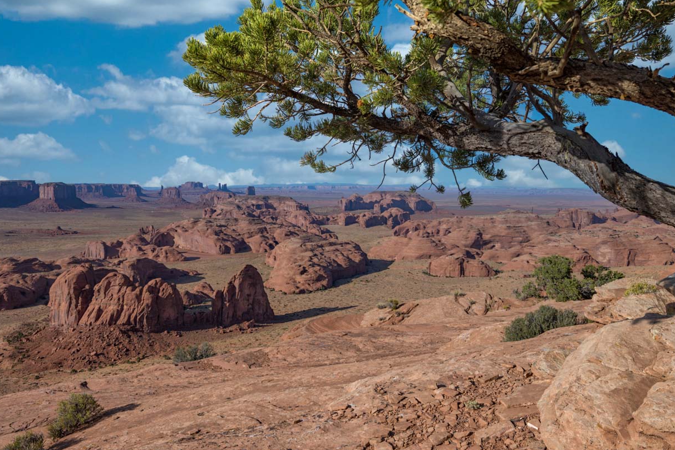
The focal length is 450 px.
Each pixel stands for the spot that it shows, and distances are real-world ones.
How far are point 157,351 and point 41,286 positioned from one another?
1998cm

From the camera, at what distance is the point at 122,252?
193 feet

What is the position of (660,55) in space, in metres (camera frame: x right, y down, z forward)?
(5.04, -2.66, 7.26)

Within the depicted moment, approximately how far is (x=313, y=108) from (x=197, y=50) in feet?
6.46

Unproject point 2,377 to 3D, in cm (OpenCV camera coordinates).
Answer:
(-1614, 731, 2124)

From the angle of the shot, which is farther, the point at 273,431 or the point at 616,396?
the point at 273,431

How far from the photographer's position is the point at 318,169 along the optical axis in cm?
876

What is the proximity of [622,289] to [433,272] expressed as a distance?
35.2 metres

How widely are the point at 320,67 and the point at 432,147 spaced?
6.83 feet

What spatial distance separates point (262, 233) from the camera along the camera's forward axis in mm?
71079

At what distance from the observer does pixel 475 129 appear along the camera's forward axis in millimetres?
5629

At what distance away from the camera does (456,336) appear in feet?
54.9

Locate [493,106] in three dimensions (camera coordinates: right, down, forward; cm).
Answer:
(220, -168, 647)

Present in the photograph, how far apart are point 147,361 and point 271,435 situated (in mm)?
18798

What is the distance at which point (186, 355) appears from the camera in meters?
22.5

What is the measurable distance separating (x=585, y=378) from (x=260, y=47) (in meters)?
5.78

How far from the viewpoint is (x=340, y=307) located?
35.1m

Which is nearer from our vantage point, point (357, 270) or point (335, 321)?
point (335, 321)

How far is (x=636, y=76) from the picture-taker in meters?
3.86

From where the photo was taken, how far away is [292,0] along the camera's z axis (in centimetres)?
614

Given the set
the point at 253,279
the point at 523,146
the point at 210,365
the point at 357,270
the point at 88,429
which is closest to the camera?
the point at 523,146

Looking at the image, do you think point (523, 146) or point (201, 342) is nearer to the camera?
point (523, 146)

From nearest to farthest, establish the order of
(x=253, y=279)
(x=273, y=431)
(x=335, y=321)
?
(x=273, y=431), (x=335, y=321), (x=253, y=279)
